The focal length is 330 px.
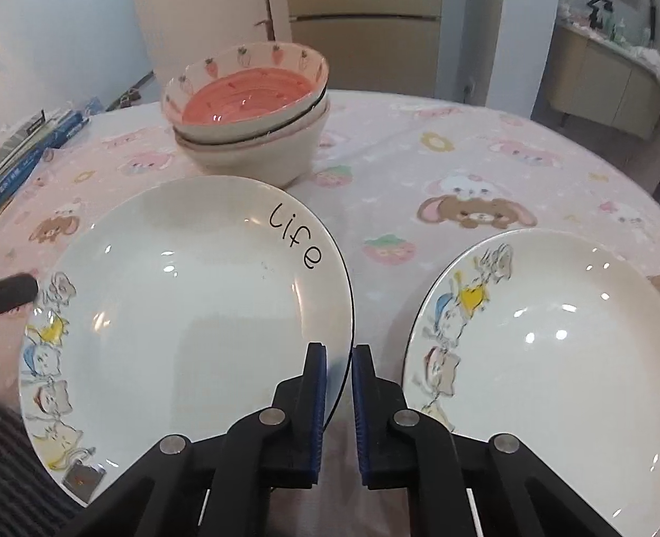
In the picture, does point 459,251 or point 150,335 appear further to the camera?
point 459,251

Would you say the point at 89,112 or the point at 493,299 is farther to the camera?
the point at 89,112

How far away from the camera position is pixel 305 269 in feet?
0.56

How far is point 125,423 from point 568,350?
0.848ft

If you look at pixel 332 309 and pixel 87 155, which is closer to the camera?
pixel 332 309

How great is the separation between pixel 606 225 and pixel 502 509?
0.29 m

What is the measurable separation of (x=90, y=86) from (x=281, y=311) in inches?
129.36

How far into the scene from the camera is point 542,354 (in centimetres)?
15.6

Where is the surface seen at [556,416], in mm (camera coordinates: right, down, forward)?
(120, 79, 129)

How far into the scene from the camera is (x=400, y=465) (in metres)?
0.06

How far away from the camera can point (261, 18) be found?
1.06 meters

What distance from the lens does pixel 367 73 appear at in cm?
102.5

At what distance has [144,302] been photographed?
0.596 feet

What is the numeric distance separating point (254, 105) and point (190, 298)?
17.3 centimetres

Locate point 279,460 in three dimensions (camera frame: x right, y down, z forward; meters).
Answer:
(-0.012, 0.044, 0.065)

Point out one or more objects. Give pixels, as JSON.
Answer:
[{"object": "kitchen counter", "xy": [613, 82]}]

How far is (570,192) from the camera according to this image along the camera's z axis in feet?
0.80

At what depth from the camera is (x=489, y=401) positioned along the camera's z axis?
0.459 feet
